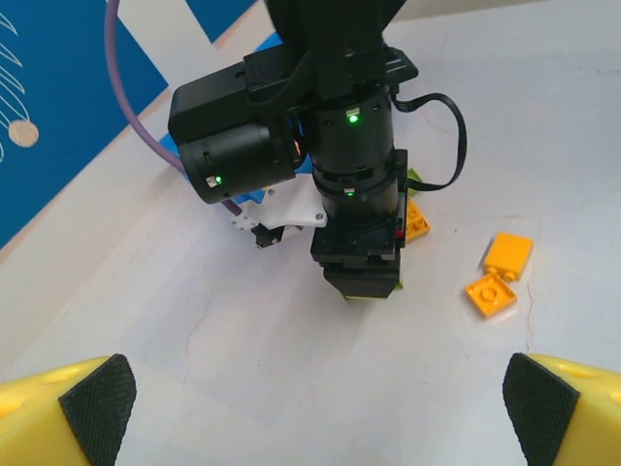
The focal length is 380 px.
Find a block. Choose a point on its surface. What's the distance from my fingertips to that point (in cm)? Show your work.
Where the fingertips would meet: at (317, 374), depth ≈ 9.4 cm
Block: at (507, 257), depth ≈ 34.7 cm
Forward = object depth - fingertip depth = 34.7 - 9.4 = 25.3 cm
Right of the fingertips ≈ 17.8 cm
Down from the fingertips ≈ -1.2 cm
Straight-line distance = √(forward² + right² + down²) = √(25.3² + 17.8² + (-1.2)²) = 31.0 cm
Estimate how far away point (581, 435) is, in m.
0.07
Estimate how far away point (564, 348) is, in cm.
29.8
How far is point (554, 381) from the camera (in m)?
0.08
